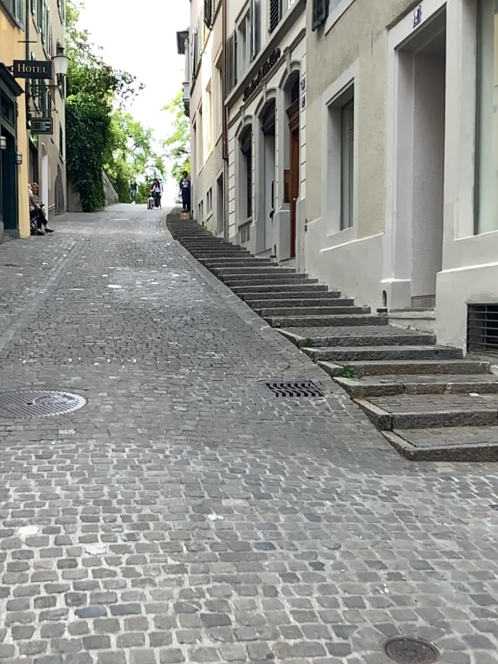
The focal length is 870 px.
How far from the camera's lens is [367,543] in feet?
12.2

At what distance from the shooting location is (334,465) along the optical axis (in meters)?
4.77

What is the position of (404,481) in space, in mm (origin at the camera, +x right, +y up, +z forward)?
(822, -798, 4610)

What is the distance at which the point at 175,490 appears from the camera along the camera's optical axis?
4.17 metres

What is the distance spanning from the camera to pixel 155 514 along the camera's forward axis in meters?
3.84

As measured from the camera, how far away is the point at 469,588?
3.34 m

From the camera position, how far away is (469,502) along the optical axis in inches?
172

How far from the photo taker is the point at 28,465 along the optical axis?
4327 mm

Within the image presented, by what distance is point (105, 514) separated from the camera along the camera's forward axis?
149 inches

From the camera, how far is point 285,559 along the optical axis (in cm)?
346
